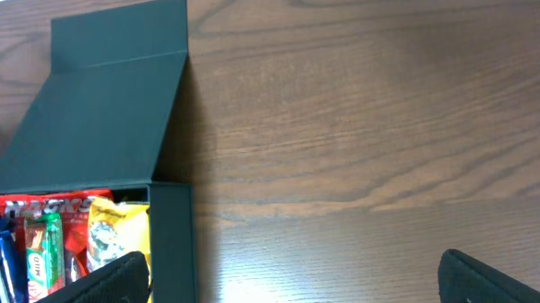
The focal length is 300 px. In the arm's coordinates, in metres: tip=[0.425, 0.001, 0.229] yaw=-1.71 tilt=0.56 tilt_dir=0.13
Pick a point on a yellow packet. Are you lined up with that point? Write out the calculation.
Yellow packet: at (118, 221)
Where the gripper would land: (326, 220)
Error right in the image ≈ -0.191 m
Error up in the image ≈ 0.001 m
Image right, in the arm's axes = (cos(yaw), sin(yaw)) = (cos(-1.71), sin(-1.71)) = (-0.139, -0.990)
Image up, in the arm's axes = (-sin(yaw), cos(yaw)) = (0.990, -0.139)
Move = error right × image right + error up × image up = -0.191 × (-0.139, -0.990) + 0.001 × (0.990, -0.139) = (0.028, 0.189) m
New position = tip + move = (0.425, 0.001) + (0.028, 0.189) = (0.453, 0.190) m
Length of the move = √(0.028² + 0.189²) = 0.191 m
Lined up (within 0.02 m)? 0.191 ≥ 0.02, so no
